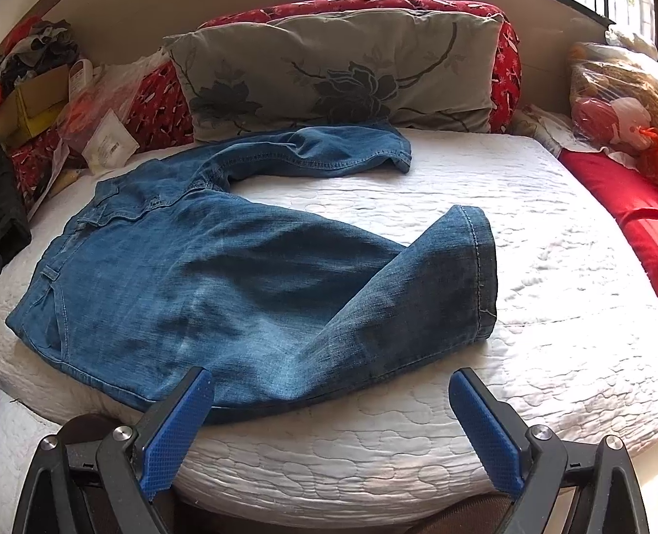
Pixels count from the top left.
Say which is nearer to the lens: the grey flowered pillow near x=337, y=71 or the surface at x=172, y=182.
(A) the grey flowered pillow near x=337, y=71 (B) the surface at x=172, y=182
(B) the surface at x=172, y=182
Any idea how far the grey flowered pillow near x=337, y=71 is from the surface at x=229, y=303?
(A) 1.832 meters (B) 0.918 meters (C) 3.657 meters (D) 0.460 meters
(D) 0.460 meters
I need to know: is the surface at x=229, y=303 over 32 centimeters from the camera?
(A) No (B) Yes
(A) No
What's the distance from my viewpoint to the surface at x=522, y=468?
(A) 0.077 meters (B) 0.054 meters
(B) 0.054 meters
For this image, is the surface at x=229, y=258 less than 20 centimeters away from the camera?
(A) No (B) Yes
(A) No
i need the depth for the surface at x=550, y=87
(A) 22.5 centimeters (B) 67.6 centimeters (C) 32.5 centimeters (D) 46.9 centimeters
(B) 67.6 centimeters
